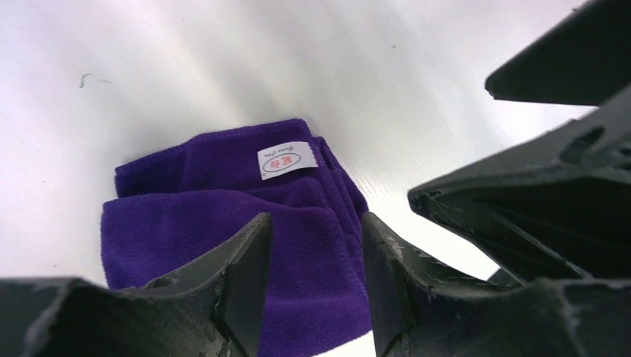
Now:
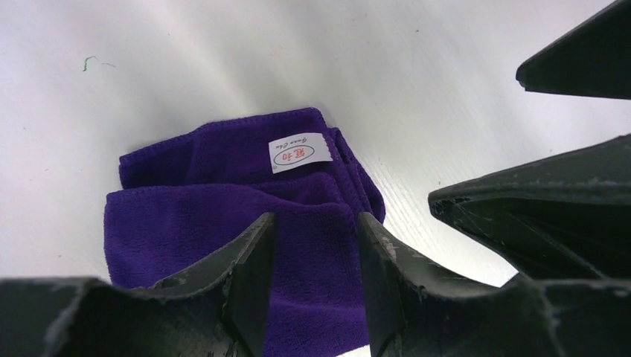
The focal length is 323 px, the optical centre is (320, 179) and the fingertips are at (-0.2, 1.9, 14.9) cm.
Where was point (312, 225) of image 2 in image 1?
[299, 225]
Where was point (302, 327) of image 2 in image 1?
[292, 324]
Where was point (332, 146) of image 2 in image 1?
[318, 153]
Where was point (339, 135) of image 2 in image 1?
[324, 144]
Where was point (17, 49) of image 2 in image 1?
[18, 68]
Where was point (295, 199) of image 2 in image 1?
[283, 202]
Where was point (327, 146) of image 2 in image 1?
[312, 153]
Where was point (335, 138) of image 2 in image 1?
[320, 146]
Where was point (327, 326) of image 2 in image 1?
[316, 322]
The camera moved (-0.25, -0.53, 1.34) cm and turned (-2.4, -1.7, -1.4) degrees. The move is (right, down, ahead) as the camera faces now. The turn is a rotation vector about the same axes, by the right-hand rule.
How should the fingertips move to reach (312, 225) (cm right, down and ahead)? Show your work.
Same point in image 1: (299, 225)
Lens distortion: small
With the camera's turn undone = (299, 225) rotated by (2.4, 1.7, 1.4) degrees = (308, 211)
Disparity in y = 211 - 225 = -14 px
Pixels from centre = 211 - 179 = 32 px
Depth = (focal length · move down - pixels from centre · move ahead) / disparity = (323 · (-0.53) - 32 · 1.34) / (-14) = (-171.19 - 42.88) / (-14) = -214.07 / (-14) = 15.3 cm
Right of the camera = (x - centre x) · depth / focal length = (312 - 320) · 15.3 / 323 = -0.4 cm
Down from the camera = (y - centre y) · depth / focal length = (225 - 179) · 15.3 / 323 = 2.2 cm
From the fingertips = (right, down, depth) - fingertips = (-0.4, 2.2, 15.3) - (-0.2, 1.9, 14.9) = (-0.2, 0.3, 0.4) cm
Is that point where the fingertips would close? yes
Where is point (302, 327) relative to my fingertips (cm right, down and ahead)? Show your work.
Same point in image 1: (292, 324)
Lens distortion: small
With the camera's turn undone = (292, 324) rotated by (2.4, 1.7, 1.4) degrees = (299, 307)
Disparity in y = 307 - 327 = -20 px
Pixels from centre = 307 - 179 = 128 px
Depth = (focal length · move down - pixels from centre · move ahead) / disparity = (323 · (-0.53) - 128 · 1.34) / (-20) = (-171.19 - 171.52) / (-20) = -342.71 / (-20) = 17.1 cm
Right of the camera = (x - centre x) · depth / focal length = (302 - 320) · 17.1 / 323 = -1.0 cm
Down from the camera = (y - centre y) · depth / focal length = (327 - 179) · 17.1 / 323 = 7.8 cm
From the fingertips = (right, down, depth) - fingertips = (-1.0, 7.8, 17.1) - (-0.2, 1.9, 14.9) = (-0.8, 5.9, 2.2) cm
Is that point where the fingertips would close? no
